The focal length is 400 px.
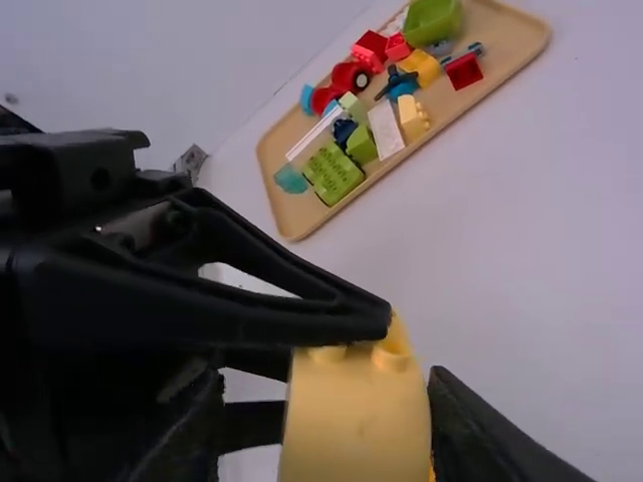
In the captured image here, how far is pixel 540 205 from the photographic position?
1.089 feet

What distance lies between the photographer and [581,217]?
1.006ft

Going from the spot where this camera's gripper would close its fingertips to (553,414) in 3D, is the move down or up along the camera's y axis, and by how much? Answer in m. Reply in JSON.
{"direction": "down", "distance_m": 0.077}

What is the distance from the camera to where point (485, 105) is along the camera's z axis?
0.42m

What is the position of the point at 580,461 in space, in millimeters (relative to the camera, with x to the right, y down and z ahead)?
(158, 133, 240)

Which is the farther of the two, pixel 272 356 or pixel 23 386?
pixel 272 356

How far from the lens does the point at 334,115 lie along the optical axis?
1.669 ft

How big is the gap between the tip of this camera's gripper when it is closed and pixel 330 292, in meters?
0.02

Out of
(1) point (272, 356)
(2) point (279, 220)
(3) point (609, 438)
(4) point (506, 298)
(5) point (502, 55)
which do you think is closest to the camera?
(1) point (272, 356)

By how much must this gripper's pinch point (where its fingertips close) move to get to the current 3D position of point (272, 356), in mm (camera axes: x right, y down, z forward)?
(-17, 1, 34)

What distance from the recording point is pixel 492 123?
0.40 metres

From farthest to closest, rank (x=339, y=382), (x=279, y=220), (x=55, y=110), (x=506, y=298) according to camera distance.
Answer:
(x=55, y=110) → (x=279, y=220) → (x=506, y=298) → (x=339, y=382)

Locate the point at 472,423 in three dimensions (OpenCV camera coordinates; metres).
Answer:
(0.026, 0.030, 0.067)

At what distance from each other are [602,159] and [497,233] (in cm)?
9.9

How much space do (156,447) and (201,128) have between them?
792 mm

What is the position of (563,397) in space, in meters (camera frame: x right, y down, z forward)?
(0.160, 0.101, 0.260)

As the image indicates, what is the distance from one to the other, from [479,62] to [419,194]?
17.9 centimetres

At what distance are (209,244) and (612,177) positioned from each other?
0.33 m

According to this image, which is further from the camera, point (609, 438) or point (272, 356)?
point (609, 438)

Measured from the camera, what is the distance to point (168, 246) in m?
0.12

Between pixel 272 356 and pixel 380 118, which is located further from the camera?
pixel 380 118

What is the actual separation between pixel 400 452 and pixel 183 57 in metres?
0.76

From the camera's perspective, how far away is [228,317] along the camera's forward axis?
0.284 ft

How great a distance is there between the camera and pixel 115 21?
0.63 meters

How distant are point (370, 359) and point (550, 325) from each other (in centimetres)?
24.8

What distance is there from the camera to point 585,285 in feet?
0.93

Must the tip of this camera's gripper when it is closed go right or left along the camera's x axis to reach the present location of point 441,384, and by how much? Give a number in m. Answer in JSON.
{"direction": "right", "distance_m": 0.025}
